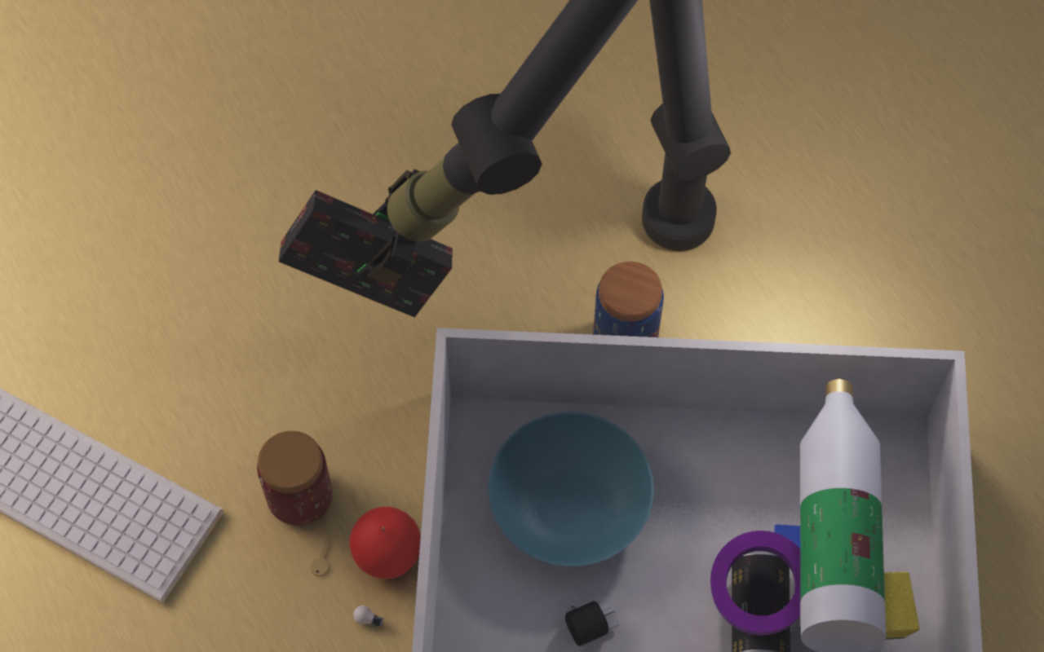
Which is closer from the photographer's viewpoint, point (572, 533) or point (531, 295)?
point (572, 533)

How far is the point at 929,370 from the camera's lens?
7.230 ft

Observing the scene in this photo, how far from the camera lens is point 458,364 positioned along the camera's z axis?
225.2 cm

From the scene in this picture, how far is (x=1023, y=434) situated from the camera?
7.606 ft

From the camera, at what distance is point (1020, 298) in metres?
2.401

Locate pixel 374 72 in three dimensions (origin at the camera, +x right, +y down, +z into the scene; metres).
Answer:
(-0.196, -0.338, 2.553)

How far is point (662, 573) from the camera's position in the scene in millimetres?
2236

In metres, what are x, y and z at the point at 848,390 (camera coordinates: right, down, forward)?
(0.368, 0.073, 2.163)

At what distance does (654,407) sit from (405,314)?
1.087 ft

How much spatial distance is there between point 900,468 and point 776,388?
182 millimetres

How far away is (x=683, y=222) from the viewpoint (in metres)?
2.403

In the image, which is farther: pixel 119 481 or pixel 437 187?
pixel 119 481

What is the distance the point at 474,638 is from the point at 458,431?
25.9 cm

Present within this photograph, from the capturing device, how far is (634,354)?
2.203 m

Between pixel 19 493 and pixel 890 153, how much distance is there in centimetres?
117.4

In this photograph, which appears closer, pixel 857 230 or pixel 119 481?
pixel 119 481

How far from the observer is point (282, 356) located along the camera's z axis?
93.11 inches
